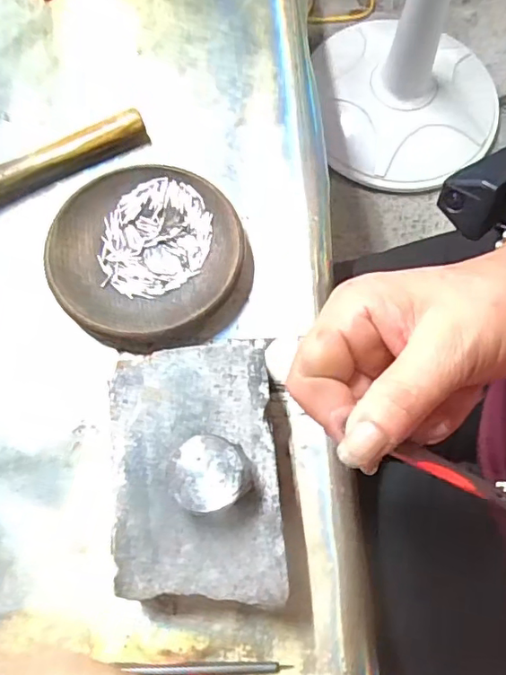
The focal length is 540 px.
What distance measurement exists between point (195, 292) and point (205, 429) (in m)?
0.093

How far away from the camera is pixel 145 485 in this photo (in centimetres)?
26.2

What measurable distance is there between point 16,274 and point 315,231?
0.186m

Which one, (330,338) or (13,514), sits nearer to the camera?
(330,338)

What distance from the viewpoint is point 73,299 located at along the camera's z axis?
0.318 m

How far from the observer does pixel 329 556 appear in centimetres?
28.3

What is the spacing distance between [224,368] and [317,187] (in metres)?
0.151

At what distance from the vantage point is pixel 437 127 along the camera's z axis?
0.945m

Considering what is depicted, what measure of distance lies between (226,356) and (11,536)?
14.9 centimetres

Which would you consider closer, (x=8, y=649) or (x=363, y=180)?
(x=8, y=649)

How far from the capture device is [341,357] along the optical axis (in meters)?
0.209

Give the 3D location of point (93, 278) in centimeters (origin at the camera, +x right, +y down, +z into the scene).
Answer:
(-9.4, -3.5, 33.4)

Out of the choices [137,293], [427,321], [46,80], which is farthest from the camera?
[46,80]

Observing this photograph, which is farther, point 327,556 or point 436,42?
point 436,42

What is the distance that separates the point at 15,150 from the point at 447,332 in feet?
1.025

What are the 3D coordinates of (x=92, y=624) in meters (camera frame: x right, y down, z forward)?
(-0.080, 0.145, 0.277)

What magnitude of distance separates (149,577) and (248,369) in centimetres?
10.7

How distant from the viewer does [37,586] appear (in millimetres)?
285

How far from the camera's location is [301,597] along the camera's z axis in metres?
0.277

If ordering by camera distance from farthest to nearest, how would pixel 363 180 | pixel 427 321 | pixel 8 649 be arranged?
pixel 363 180 → pixel 8 649 → pixel 427 321

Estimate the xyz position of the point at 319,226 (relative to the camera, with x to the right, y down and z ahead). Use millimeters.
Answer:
(44, -71, 351)

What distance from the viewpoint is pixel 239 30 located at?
0.399 metres

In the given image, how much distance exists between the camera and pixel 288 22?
39.4cm
